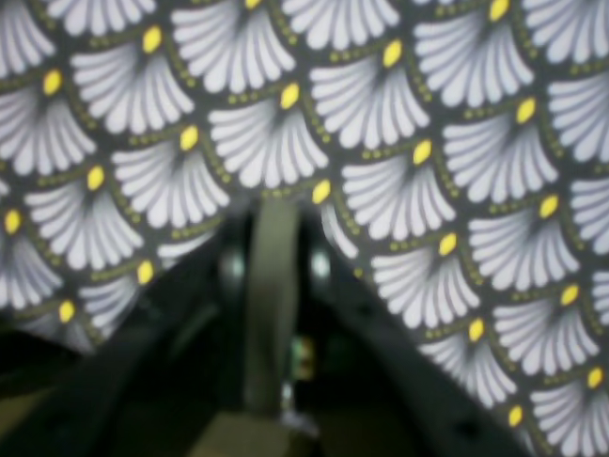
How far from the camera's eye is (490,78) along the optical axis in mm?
141

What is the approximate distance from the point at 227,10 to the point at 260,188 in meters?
0.046

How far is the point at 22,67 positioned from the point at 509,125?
129mm

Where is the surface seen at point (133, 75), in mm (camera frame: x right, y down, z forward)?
(-44, -39, 132)

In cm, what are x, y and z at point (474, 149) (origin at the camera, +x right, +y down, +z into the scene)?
(4.5, -2.1, 14.3)

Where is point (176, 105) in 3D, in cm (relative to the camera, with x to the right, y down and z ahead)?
(-3.4, -3.2, 13.4)

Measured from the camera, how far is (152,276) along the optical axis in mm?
139

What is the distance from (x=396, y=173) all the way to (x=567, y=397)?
86 millimetres

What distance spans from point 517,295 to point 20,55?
150mm

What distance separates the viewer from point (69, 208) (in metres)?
0.135

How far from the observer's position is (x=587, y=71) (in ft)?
0.466

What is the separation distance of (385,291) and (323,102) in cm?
5.5

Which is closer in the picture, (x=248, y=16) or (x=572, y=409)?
(x=248, y=16)

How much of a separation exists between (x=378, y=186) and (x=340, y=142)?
16 mm

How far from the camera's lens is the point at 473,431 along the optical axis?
0.207 feet

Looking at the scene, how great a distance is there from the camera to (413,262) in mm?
146

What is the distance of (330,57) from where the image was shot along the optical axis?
0.137m

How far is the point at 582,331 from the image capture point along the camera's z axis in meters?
0.154

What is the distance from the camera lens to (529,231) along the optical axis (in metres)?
0.148
